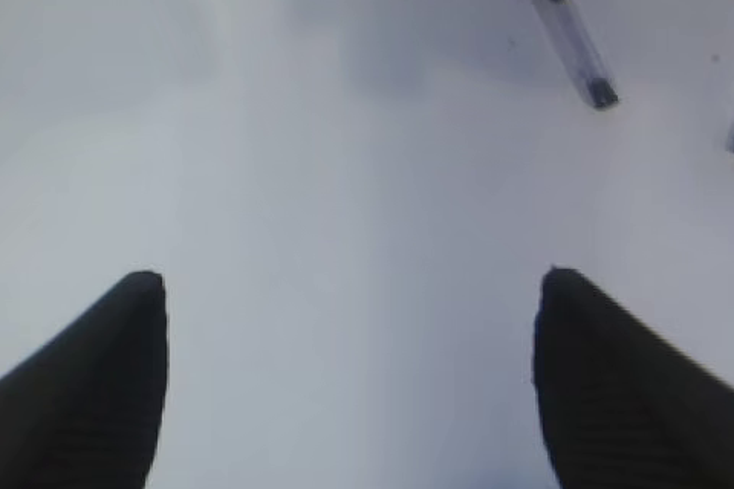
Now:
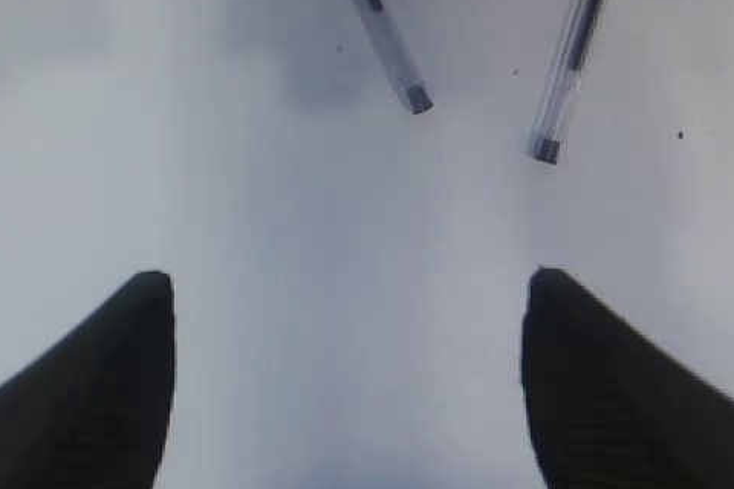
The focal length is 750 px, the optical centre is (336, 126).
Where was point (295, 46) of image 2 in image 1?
[467, 41]
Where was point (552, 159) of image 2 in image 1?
out of view
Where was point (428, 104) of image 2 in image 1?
[612, 98]
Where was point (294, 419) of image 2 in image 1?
[470, 426]
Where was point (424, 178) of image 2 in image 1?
[609, 178]
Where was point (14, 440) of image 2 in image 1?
on the gripper
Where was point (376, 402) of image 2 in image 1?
hidden
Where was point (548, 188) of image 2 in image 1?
out of view
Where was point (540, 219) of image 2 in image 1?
out of view
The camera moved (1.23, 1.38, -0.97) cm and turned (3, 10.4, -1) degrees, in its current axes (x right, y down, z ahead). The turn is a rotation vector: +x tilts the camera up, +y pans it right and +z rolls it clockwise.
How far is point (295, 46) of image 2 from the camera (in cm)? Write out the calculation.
Match in image 1: (467, 41)
Lens distortion: small
Without the rotation = (467, 41) rotated by (-3, -10.4, 1) degrees = (330, 83)
Parallax in y = 83 - 46 = 37 px
Pixels from centre = 83 - 126 = -43 px
Depth = (focal length * move down - pixels from centre * move ahead) / parallax = (750 * 1.38 - (-43) * (-0.97)) / 37 = (1035 - 41.71) / 37 = 993.29 / 37 = 26.8 cm
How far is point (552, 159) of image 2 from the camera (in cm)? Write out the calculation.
Match in image 1: out of view, so can't triangulate
Depth by eye: about 28.7 cm
